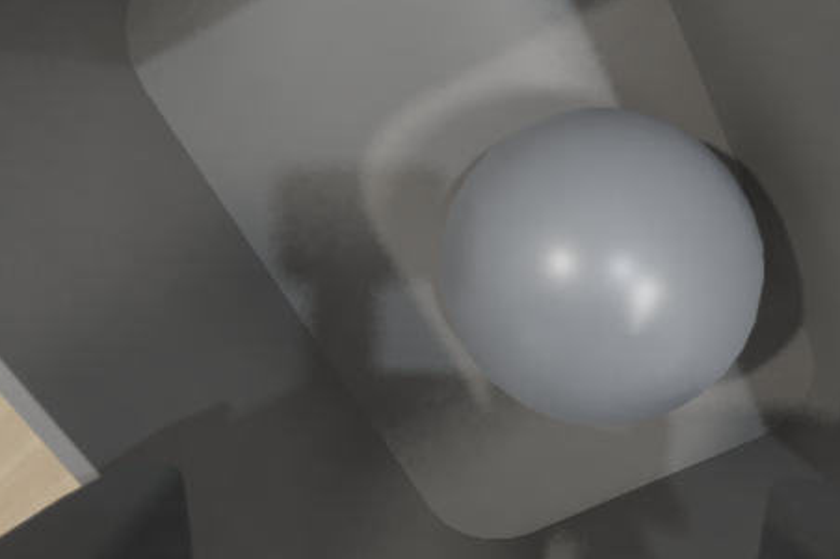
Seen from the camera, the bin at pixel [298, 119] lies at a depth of 6 in.
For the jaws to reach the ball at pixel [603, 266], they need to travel 1 in to the right, 1 in up and 1 in forward.
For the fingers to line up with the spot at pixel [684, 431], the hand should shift 2 in to the right.
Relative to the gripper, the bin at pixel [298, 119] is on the left.
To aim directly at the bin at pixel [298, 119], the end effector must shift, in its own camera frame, up.
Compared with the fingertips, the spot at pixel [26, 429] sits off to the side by 4 in to the left.
